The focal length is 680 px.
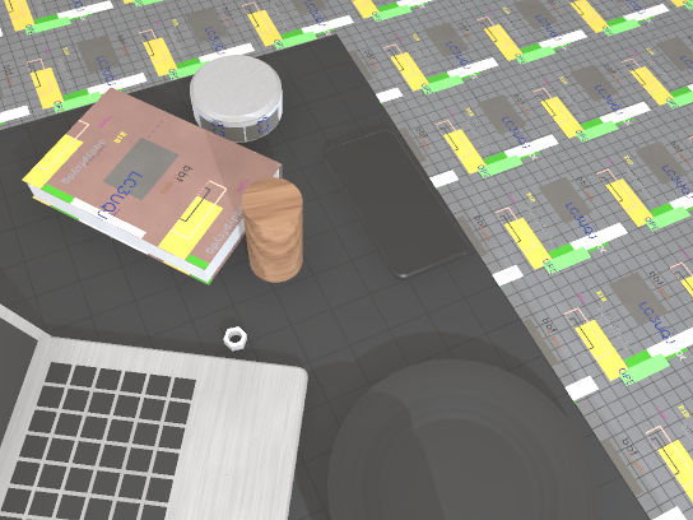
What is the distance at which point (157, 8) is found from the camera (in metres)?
1.884

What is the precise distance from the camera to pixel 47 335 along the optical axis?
524mm

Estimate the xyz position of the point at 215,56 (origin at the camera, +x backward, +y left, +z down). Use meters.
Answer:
(-1.803, 0.339, -0.526)

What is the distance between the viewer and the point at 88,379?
0.508 m

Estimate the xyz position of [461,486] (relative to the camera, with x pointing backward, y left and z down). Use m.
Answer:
(-0.491, -0.085, 0.166)

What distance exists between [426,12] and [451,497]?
5.560ft

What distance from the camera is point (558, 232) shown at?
1.576 metres

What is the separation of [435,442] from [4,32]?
1.767 metres

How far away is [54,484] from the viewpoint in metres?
0.467

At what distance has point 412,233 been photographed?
59.9 centimetres

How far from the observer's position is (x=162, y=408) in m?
0.499

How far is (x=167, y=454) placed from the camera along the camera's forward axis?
48.2cm

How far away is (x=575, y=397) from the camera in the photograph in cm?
136.7

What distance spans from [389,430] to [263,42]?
1529 mm

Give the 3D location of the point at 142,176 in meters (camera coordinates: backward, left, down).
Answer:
(-0.592, 0.176, -0.071)
